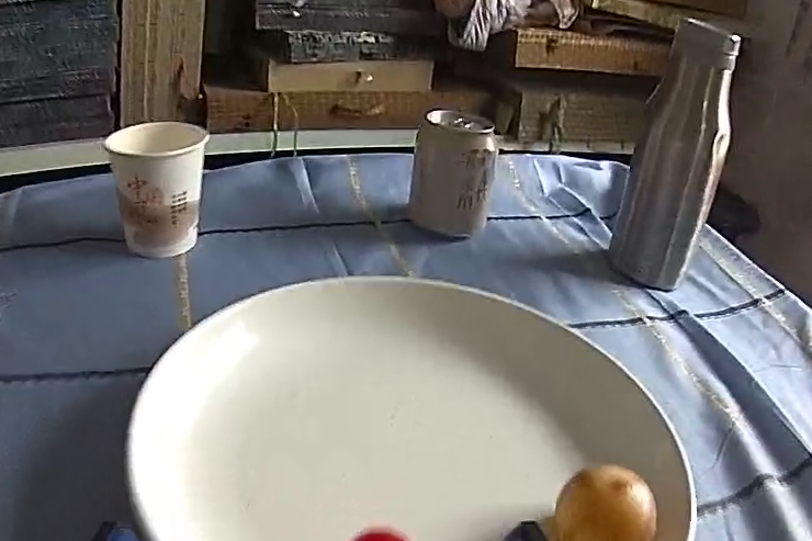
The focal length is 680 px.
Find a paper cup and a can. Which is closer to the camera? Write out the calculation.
Paper cup: at (154, 160), depth ≈ 42.4 cm
Can: at (452, 146), depth ≈ 48.2 cm
Depths: 42.4 < 48.2
Closer: paper cup
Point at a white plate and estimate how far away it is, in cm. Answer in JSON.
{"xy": [318, 413], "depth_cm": 34.3}
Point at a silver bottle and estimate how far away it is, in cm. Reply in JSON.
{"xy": [678, 166], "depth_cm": 43.8}
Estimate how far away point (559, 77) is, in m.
1.312
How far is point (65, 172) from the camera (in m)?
1.280
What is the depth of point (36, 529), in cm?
27.8
